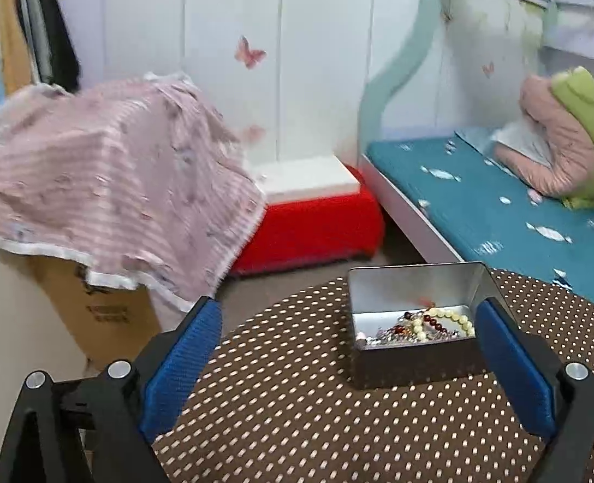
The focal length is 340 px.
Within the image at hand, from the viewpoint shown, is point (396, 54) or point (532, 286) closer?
point (532, 286)

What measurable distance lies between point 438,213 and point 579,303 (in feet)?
2.404

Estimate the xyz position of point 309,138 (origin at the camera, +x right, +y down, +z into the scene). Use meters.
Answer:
(0.052, -0.463, 1.467)

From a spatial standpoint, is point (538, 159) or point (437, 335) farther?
point (538, 159)

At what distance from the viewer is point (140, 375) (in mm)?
81

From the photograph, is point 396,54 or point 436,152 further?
point 436,152

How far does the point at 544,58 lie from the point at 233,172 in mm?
1849

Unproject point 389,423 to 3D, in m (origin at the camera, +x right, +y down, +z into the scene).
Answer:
(0.072, 0.157, 0.247)

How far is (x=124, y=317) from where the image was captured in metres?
0.883

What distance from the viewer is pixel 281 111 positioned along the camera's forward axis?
1.374m

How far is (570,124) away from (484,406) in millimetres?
1250

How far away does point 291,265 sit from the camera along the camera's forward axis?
1411 mm

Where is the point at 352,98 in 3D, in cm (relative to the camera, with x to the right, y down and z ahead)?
(24.0, -64.0, 138.9)

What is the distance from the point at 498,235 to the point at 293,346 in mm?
853

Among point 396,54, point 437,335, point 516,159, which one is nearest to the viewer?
point 437,335

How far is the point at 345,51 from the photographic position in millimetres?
1260

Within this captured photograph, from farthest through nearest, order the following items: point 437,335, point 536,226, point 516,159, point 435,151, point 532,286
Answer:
point 435,151
point 516,159
point 536,226
point 532,286
point 437,335

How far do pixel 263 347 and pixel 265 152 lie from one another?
4.113 feet

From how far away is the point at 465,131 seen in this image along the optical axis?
4.990 feet

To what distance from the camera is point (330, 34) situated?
3.954ft

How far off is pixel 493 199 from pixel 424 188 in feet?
0.873

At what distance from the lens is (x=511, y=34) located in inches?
49.73

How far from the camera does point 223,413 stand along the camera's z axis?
0.865ft
